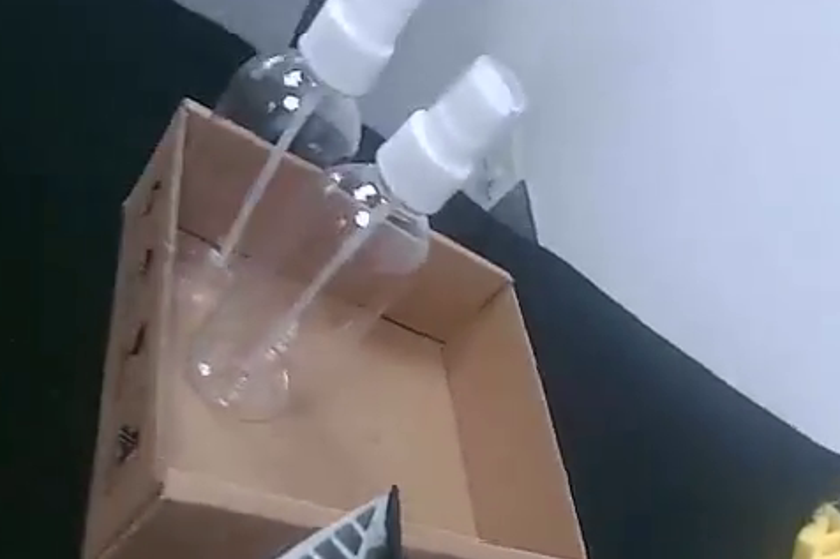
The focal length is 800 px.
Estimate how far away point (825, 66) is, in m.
1.063
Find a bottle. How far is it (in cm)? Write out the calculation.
Pixel: (339, 267)
Endpoints: (318, 197), (406, 283)
Span in pixels = √((406 − 318)² + (283 − 197)²) = 123 px
Real span ≈ 3.9 cm
Depth = focal length × real span ÷ span in pixels = 800 × 3.9 ÷ 123 = 25.4 cm
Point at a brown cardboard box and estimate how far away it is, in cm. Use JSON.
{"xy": [202, 492], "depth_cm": 19.9}
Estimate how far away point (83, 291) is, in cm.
27.6
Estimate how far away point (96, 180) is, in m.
0.309
